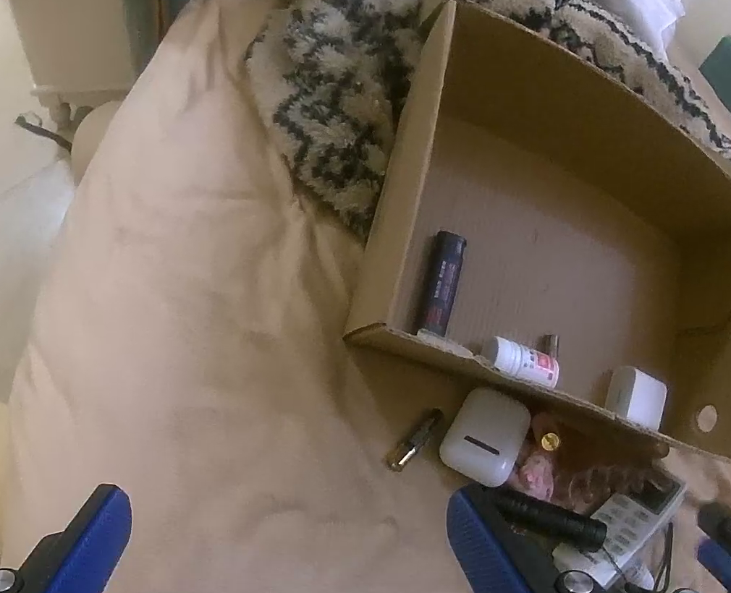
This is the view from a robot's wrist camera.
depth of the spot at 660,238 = 0.34 metres
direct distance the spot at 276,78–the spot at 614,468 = 0.38 metres
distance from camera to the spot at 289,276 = 0.27 metres
